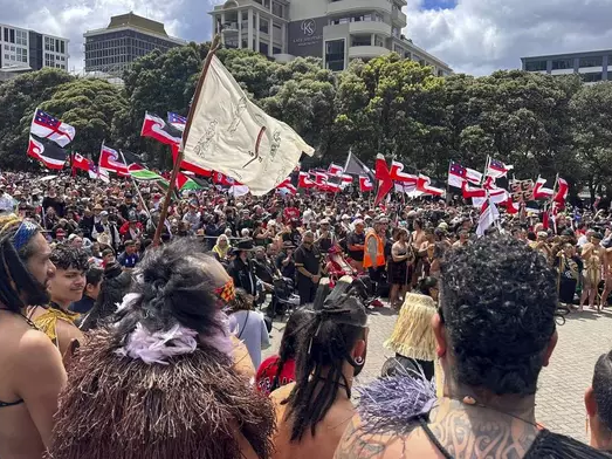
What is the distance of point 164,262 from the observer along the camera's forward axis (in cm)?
207

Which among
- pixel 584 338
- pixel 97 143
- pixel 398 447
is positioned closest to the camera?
pixel 398 447

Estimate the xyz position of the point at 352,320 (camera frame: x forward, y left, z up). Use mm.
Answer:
(2621, -209, -406)

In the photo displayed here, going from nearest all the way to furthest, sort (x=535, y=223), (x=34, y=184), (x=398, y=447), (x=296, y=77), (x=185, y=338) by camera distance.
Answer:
(x=398, y=447) < (x=185, y=338) < (x=535, y=223) < (x=34, y=184) < (x=296, y=77)

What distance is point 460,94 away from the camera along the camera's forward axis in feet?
123

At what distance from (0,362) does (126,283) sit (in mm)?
1445

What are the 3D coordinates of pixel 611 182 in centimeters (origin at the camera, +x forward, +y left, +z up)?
(3524, -1811, 281)

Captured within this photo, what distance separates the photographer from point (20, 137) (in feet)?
175

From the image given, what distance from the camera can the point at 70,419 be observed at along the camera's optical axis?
72.7 inches

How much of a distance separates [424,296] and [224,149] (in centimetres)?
231

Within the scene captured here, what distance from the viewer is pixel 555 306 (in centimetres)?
155

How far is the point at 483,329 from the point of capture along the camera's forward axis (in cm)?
150

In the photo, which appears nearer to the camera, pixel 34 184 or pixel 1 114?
pixel 34 184

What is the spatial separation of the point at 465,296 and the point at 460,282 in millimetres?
43

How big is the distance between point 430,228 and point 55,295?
9.48 meters

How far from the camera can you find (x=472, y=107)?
120 ft

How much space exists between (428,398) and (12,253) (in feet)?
5.96

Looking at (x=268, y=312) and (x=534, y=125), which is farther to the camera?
(x=534, y=125)

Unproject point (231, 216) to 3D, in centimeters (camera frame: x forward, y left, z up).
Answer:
(1741, 224, 40)

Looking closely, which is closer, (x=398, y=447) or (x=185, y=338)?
(x=398, y=447)

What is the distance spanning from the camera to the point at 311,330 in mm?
2629

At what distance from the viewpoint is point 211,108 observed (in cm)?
534

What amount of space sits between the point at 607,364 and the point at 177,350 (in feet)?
5.12
